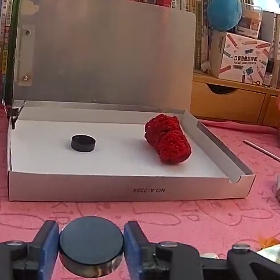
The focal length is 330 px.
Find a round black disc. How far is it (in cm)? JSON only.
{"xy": [91, 248], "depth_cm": 12.8}
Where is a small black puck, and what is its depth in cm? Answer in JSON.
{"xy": [84, 142], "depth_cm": 45.0}
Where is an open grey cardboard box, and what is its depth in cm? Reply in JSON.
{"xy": [128, 188], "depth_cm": 34.6}
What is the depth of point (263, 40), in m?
0.612
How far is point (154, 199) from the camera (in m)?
0.359
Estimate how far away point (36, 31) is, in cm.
50.5
